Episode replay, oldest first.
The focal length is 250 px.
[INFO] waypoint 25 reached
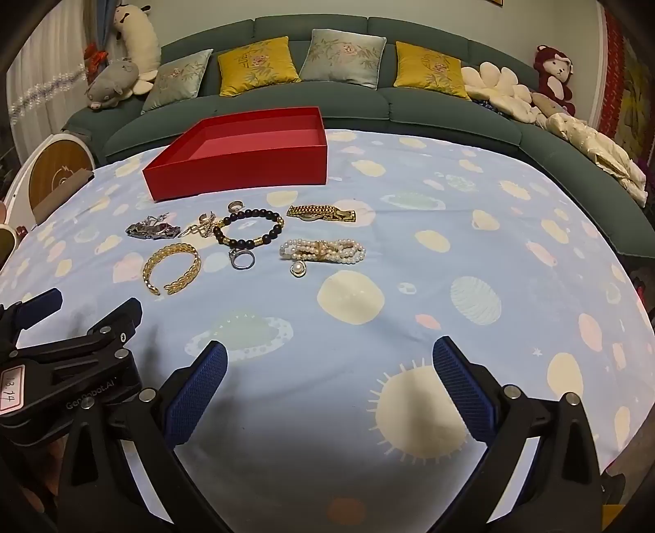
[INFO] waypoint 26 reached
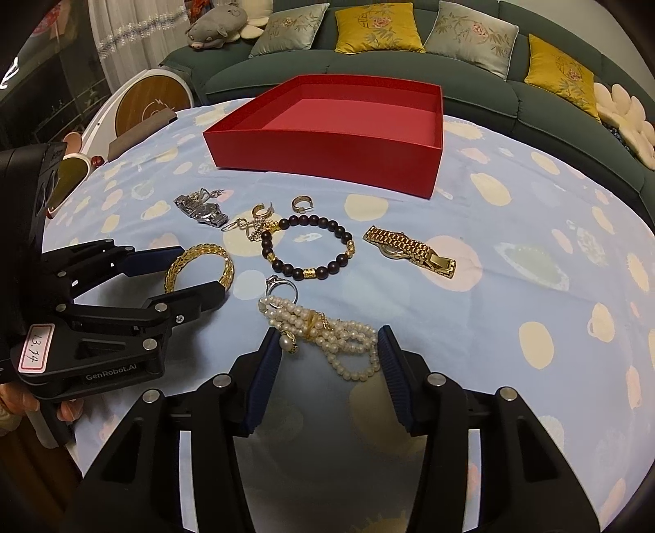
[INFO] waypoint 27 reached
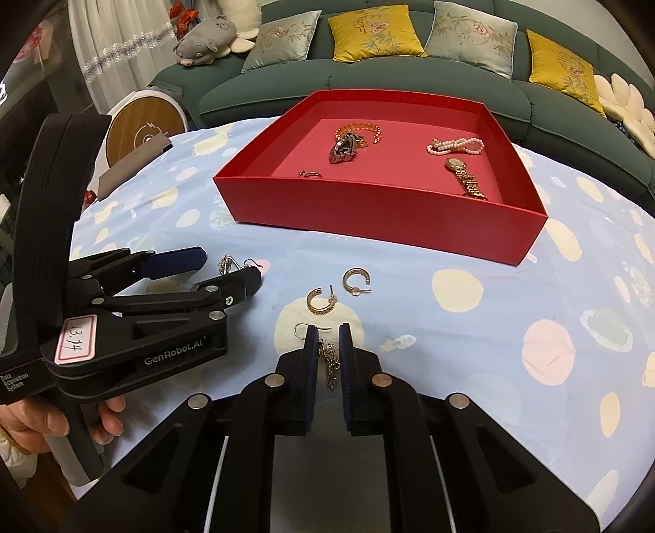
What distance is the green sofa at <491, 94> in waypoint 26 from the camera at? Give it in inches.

21.7 inches.

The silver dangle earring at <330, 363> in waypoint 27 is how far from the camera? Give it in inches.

5.1 inches.

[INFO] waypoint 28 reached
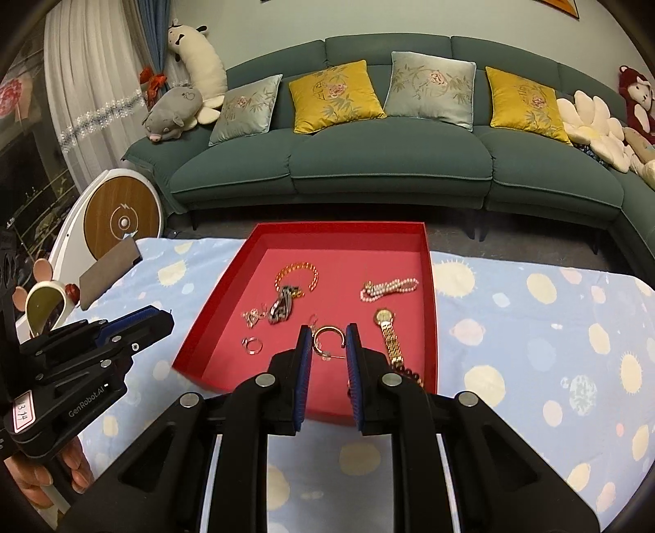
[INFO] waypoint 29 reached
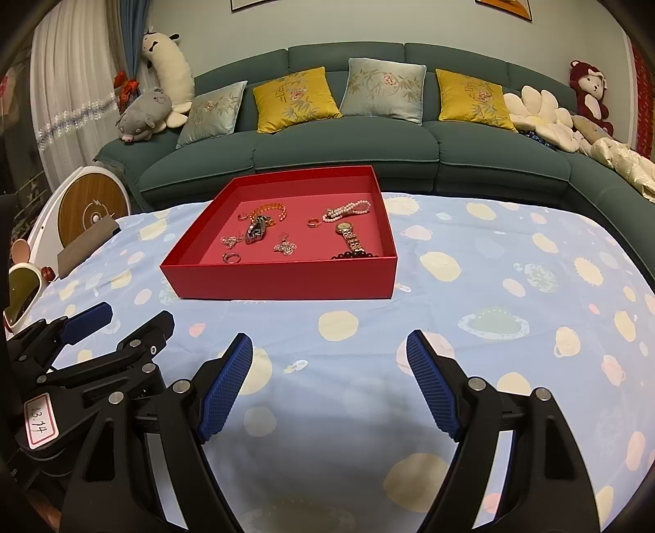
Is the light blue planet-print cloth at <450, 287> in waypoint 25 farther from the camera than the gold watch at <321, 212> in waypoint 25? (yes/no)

No.

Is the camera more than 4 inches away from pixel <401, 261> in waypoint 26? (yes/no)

Yes.

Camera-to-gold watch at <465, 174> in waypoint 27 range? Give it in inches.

7.8 inches.

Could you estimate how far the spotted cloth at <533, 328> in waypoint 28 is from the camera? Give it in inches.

8.3 inches.

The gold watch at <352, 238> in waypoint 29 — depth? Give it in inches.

11.7 inches.

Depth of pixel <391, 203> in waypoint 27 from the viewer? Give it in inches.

5.7 inches.

